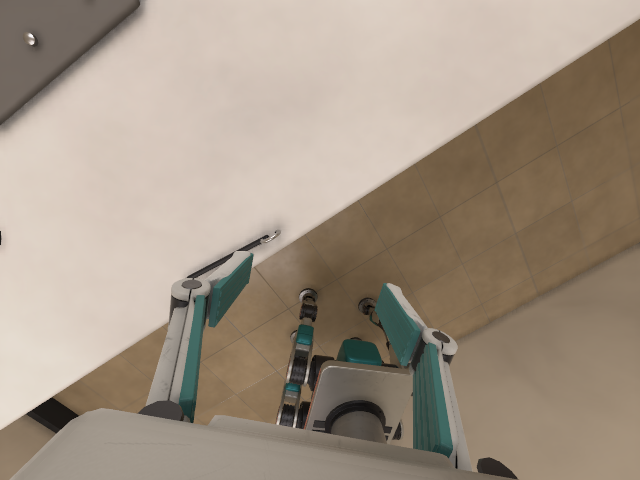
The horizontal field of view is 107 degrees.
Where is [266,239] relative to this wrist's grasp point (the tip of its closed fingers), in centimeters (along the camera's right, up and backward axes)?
(-7.1, 3.7, -15.7)

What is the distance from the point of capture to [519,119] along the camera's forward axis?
1.039 meters

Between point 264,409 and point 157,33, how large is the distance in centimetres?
176.3

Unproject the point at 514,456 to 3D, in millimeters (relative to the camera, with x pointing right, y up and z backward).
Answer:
(743, -827, -899)

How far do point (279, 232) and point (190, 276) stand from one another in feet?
0.503

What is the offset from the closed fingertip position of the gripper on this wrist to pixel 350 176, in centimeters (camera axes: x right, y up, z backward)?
(4.6, 12.6, -16.4)

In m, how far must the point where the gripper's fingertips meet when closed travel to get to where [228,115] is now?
0.260

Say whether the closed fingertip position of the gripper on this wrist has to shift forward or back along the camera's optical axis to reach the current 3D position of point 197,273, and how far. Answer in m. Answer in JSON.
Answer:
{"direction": "forward", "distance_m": 0.184}

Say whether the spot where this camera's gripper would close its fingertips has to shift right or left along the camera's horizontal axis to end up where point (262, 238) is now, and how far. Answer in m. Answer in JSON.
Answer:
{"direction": "left", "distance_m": 0.081}

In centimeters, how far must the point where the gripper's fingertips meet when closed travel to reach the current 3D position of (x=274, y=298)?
111.9

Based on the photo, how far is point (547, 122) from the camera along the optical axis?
1051 millimetres

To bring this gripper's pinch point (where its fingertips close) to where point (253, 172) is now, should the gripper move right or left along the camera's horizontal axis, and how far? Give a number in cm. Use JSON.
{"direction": "left", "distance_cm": 8.8}

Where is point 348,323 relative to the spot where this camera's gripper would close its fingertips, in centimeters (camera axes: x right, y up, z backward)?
(16.1, -42.8, -114.0)

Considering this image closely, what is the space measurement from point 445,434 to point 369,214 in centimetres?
108.8

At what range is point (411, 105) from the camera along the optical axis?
0.310 meters

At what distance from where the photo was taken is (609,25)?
0.297 metres

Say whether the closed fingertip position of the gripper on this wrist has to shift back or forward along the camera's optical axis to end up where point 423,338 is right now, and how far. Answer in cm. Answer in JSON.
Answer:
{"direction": "back", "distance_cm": 4.5}

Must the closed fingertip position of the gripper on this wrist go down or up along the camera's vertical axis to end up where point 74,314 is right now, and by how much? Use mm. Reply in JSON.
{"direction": "down", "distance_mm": 81}

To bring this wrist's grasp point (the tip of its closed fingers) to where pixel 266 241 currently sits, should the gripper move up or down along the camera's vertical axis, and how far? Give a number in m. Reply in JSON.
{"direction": "up", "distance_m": 0.034}

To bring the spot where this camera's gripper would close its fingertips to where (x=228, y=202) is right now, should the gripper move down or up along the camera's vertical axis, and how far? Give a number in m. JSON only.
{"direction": "up", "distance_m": 0.089}
